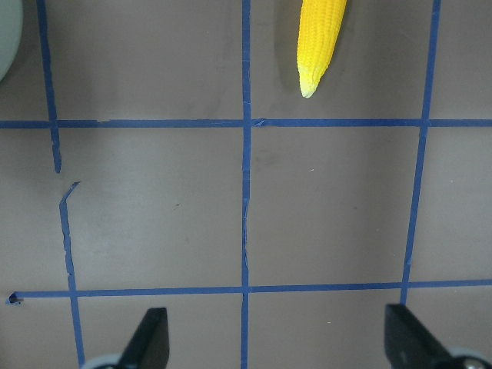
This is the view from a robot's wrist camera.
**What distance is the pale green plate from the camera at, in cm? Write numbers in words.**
thirty-nine centimetres

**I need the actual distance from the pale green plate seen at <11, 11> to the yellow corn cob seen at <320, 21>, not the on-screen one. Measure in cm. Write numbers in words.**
thirty-four centimetres

